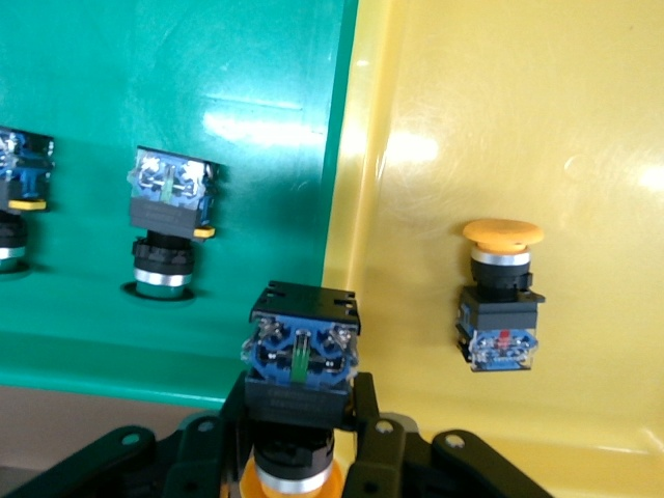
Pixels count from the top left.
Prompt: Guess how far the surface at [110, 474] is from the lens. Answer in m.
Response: 0.097 m

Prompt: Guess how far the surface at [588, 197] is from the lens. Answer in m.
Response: 0.224 m

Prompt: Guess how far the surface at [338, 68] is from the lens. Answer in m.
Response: 0.207 m

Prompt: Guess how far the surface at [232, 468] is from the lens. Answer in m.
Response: 0.121 m

